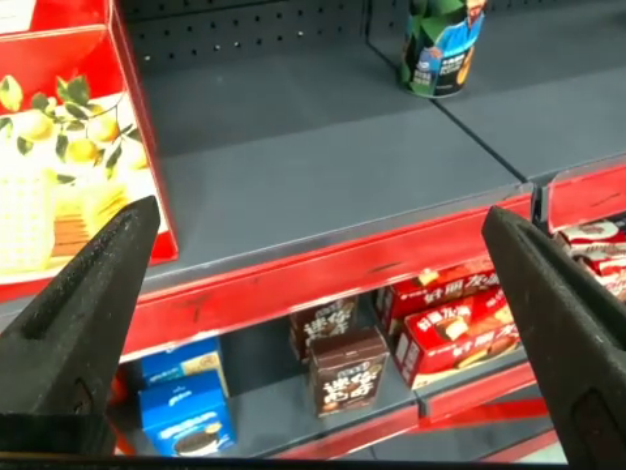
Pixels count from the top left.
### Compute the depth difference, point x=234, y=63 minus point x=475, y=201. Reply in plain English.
The depth offset of point x=234, y=63 relative to point x=475, y=201 is 13.9 cm.

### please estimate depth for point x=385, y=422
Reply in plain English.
Looking through the camera, point x=385, y=422 is about 64.6 cm away.

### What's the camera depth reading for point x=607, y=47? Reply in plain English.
The scene depth at point x=607, y=47 is 52.8 cm.

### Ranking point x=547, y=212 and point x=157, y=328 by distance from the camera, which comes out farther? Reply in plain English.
In this photo, of point x=547, y=212 and point x=157, y=328, the more distant one is point x=547, y=212.

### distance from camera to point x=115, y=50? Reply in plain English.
Point x=115, y=50 appears at a camera distance of 18.2 cm.

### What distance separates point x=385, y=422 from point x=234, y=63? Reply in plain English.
A string stretched from point x=385, y=422 to point x=234, y=63 would measure 52.8 cm.

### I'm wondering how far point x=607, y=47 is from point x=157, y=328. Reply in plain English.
In the real scene, point x=157, y=328 and point x=607, y=47 are separated by 57.4 cm, point to point.

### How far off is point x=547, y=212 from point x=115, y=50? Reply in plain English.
The Euclidean distance from point x=115, y=50 to point x=547, y=212 measures 32.9 cm.

